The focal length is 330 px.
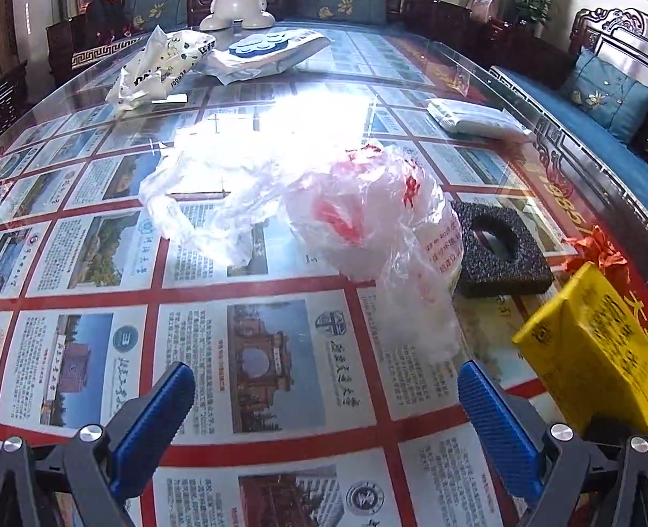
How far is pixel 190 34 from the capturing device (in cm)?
32.7

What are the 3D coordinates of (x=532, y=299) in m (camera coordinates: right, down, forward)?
(0.132, 0.022, 0.176)

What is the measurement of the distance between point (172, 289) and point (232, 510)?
0.11 meters

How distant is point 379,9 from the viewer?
4.598ft

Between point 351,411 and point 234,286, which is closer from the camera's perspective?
point 351,411

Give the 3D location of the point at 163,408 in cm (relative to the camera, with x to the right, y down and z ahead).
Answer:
(-4.8, 4.3, 8.3)

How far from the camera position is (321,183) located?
13.4 cm

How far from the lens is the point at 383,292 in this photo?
0.13 m

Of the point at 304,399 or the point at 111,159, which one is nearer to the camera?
the point at 304,399

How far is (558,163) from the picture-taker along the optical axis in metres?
0.33

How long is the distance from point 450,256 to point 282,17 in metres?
1.52

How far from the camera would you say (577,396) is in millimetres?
100

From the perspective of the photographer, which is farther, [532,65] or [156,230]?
[532,65]

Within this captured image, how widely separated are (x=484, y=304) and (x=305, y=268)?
104mm

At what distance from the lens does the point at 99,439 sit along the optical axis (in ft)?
0.20

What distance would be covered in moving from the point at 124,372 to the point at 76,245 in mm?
105

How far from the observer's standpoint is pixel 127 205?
199 mm

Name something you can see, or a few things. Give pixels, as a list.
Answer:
- clear plastic wrap (214,194)
- glass table (58,343)
